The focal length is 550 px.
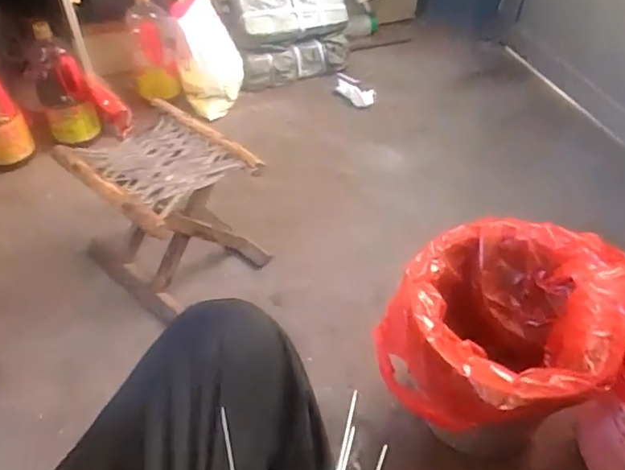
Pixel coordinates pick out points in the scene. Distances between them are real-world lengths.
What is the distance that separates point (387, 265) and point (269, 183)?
297 millimetres

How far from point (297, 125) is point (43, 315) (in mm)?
709

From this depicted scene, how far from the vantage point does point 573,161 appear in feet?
3.809

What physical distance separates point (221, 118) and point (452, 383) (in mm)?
904

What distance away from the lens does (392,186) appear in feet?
3.977

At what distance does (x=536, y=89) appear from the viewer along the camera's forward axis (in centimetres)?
147.9

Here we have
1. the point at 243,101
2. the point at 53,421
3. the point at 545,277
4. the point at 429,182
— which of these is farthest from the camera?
the point at 243,101

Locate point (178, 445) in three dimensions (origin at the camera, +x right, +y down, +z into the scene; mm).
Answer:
(-96, 149, 398)

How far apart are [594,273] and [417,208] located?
1.616 ft

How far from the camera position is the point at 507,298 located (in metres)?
0.801

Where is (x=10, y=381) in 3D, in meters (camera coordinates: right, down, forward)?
(-0.482, 0.234, 0.888)

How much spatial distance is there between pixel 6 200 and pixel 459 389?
96.8 centimetres

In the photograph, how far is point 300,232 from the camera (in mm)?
1129

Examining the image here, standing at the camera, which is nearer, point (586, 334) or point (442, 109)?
point (586, 334)

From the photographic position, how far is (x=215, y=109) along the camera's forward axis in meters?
1.351

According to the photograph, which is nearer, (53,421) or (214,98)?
(53,421)

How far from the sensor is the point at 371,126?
1.384 metres

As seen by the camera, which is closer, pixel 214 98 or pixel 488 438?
pixel 488 438

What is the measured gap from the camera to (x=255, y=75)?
1442mm

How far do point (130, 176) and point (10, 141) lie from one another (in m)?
0.438

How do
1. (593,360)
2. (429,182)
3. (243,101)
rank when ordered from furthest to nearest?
(243,101) > (429,182) > (593,360)

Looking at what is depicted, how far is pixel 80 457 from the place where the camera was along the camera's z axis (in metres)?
0.419

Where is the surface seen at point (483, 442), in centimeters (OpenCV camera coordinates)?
(26.8, 32.3, 87.2)
